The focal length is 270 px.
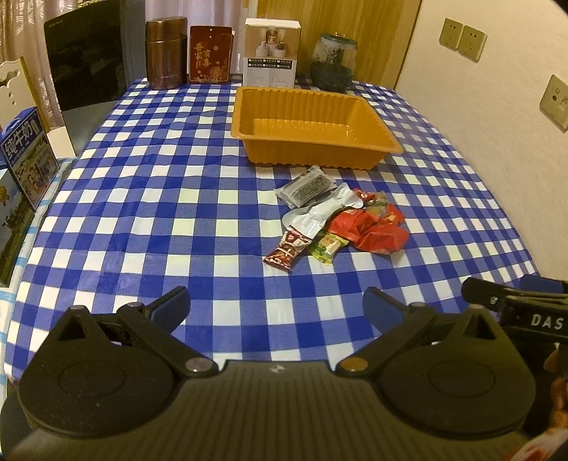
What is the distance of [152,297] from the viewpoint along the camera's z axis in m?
0.250

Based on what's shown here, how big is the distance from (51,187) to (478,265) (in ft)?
3.905

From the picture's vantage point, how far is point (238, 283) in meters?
0.278

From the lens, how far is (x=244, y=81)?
60.5 cm

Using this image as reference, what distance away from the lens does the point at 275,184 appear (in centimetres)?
39.2

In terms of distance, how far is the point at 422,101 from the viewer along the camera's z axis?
2.194ft

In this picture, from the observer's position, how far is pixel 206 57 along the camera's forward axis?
0.562m

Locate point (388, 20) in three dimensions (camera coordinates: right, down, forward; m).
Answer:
(0.349, -0.641, 0.589)

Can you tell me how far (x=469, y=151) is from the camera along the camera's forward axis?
1.721 feet

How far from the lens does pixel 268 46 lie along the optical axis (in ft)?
1.747

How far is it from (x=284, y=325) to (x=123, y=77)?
90.5cm

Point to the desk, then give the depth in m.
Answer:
(149,199), 0.338 m

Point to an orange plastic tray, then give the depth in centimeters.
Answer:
(312,124), 52.5 centimeters

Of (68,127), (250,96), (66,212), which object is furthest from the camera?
(68,127)

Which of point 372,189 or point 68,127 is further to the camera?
point 68,127

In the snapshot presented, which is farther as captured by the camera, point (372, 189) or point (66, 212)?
point (372, 189)

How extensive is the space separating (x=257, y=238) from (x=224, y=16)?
145.1 centimetres

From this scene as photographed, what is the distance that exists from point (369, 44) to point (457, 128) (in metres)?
0.383

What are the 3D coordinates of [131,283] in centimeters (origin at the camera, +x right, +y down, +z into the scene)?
(-16.0, 6.5, 25.6)
